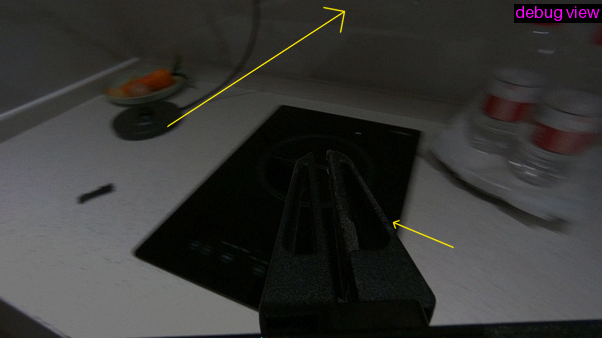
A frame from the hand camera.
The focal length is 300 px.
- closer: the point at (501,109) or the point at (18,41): The point at (501,109)
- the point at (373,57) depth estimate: 24 in
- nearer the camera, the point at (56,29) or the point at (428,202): The point at (428,202)
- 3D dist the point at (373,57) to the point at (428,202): 13 in
